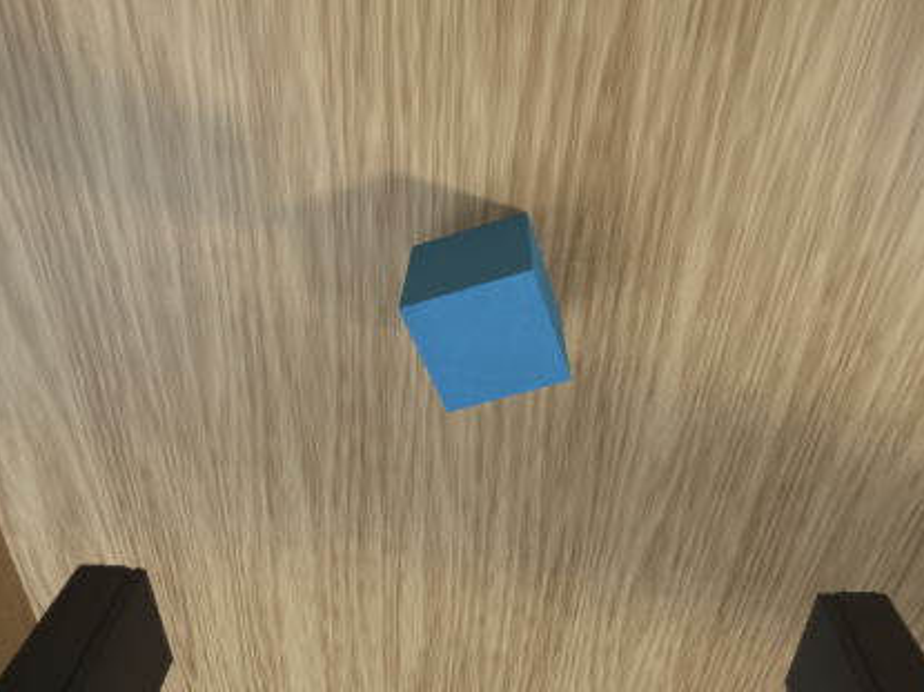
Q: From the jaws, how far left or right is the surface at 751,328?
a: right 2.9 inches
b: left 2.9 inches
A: a: right 2.9 inches
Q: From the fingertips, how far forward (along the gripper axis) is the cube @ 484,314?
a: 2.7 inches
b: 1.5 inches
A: a: 2.7 inches
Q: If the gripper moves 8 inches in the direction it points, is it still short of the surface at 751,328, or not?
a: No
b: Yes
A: a: No
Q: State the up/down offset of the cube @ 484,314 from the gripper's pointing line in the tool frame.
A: Up 0.5 inches.
